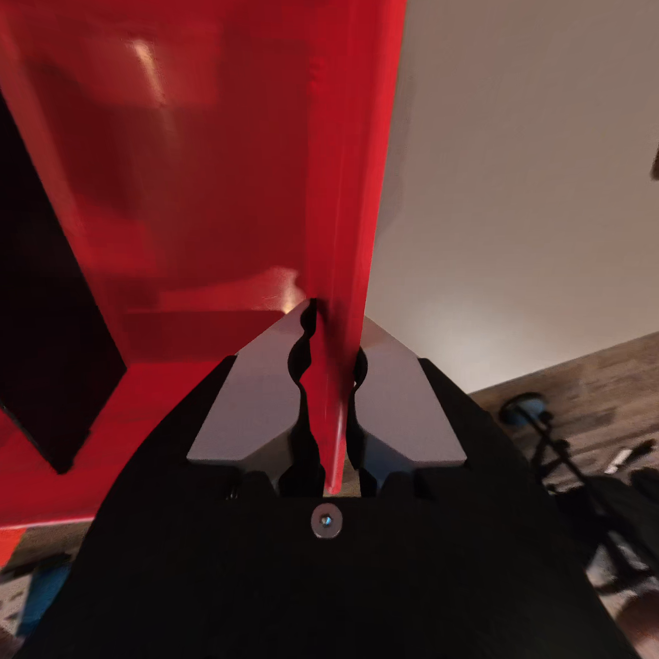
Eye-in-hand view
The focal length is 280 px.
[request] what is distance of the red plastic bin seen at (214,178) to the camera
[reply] Around 15 cm.
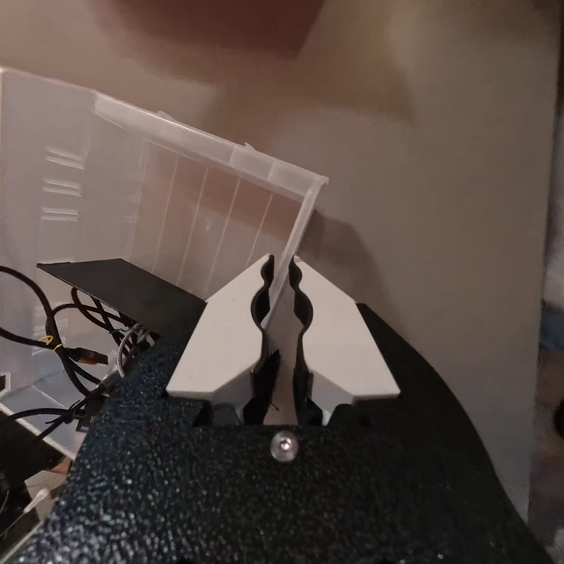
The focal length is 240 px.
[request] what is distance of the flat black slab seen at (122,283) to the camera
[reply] Around 22 cm.
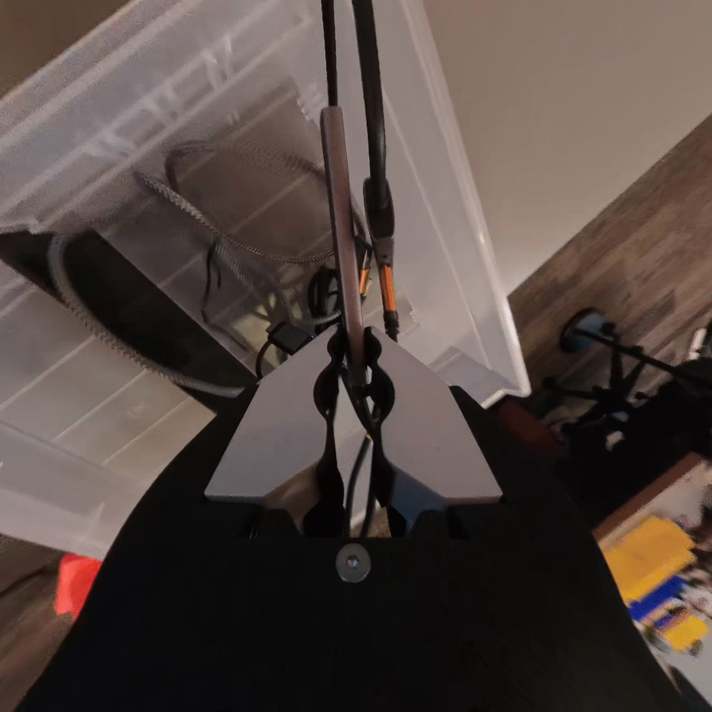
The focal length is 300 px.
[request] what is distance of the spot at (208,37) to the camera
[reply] Around 8 cm.
